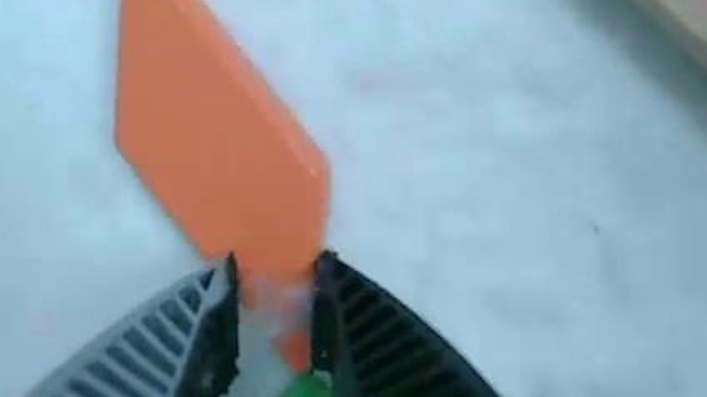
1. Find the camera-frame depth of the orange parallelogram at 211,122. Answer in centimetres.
11.7 centimetres
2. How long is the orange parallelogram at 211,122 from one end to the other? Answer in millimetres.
49 millimetres
